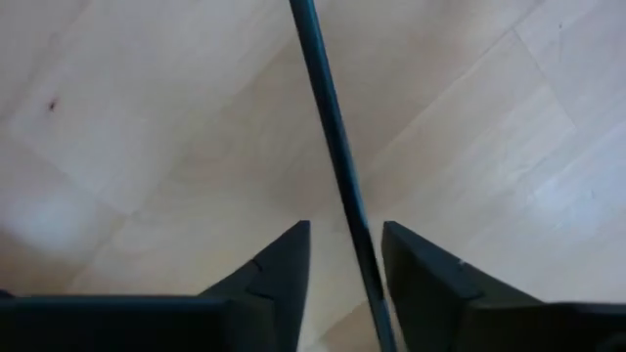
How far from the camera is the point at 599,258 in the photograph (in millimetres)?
135

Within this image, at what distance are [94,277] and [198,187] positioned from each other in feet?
0.190

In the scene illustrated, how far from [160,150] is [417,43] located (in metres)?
0.090

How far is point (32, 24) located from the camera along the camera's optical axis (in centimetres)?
8.9

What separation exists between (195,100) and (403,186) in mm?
77

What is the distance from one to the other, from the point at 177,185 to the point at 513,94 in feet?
0.390

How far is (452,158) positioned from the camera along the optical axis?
0.113 m

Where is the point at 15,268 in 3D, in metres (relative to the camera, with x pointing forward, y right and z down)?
(0.118, -0.113, 0.033)

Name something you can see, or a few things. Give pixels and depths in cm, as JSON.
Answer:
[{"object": "thin black rod", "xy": [333, 147], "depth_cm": 10.4}]

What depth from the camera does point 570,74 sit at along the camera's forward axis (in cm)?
10.5

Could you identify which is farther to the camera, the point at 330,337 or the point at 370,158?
the point at 330,337

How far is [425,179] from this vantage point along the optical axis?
0.379 ft

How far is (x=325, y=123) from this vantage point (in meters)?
0.102

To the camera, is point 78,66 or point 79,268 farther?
point 79,268

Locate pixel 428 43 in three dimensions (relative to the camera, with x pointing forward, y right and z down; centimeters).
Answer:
(9.8, 3.5, -4.2)

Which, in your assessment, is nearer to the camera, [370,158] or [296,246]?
[296,246]

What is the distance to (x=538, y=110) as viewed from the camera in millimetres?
109

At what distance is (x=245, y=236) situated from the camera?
119 millimetres
